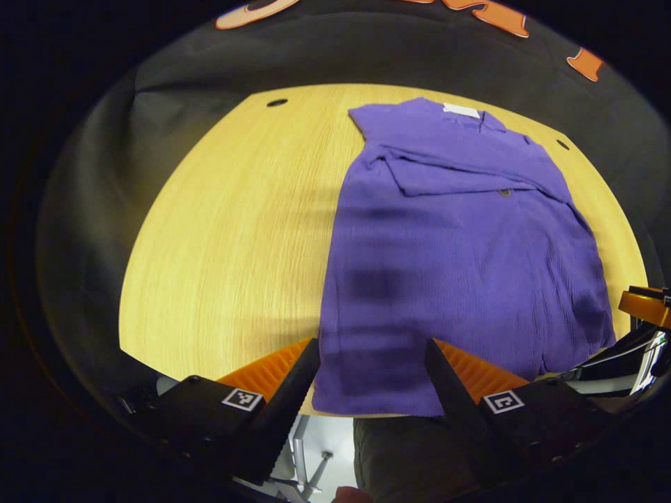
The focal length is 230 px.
Input: Work out how far the purple button-up shirt at (x=457, y=258) is from the camera's viewpoint. I need it in millimetres. Tell me briefly.
Output: It's 215 millimetres away.
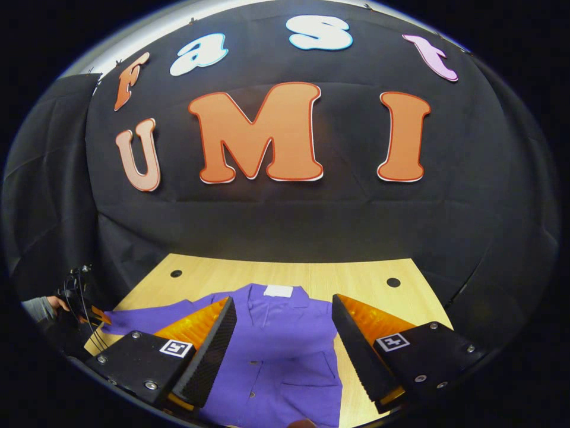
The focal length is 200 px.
Input: Work out how far the white neck label at (x=278, y=290) is from the camera's viewpoint. I need it in millimetres. Tell me briefly.
Output: It's 562 millimetres away.
